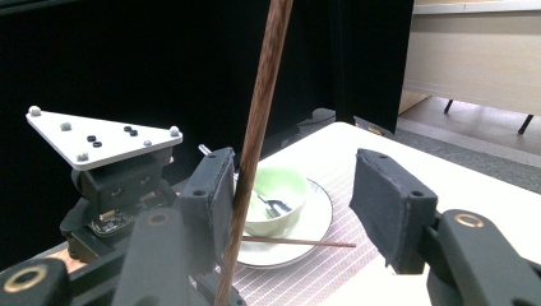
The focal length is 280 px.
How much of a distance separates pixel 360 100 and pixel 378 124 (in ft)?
0.567

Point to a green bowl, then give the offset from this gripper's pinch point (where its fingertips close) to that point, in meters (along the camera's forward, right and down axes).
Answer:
(274, 196), offset (0.326, -0.001, 0.065)

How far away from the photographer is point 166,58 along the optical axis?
46.04 inches

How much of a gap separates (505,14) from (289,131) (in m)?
1.160

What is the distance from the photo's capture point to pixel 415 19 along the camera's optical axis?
4.845ft

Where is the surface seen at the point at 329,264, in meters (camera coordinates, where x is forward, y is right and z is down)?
(0.355, 0.077, 0.145)

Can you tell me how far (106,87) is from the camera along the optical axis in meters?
1.081

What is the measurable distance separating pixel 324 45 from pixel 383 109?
52.0 centimetres

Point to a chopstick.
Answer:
(258, 128)

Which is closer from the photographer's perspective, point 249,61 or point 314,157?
point 314,157

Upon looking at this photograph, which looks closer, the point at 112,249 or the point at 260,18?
the point at 112,249

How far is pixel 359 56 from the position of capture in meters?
1.468

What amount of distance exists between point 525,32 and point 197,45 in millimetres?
1377

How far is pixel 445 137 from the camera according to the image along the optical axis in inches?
64.55

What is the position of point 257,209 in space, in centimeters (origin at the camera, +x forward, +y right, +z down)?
(42.5, -2.0, 8.9)

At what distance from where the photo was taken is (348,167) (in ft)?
1.682

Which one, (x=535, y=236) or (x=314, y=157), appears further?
(x=314, y=157)

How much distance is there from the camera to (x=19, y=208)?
1.065 meters

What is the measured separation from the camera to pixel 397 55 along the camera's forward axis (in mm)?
1281
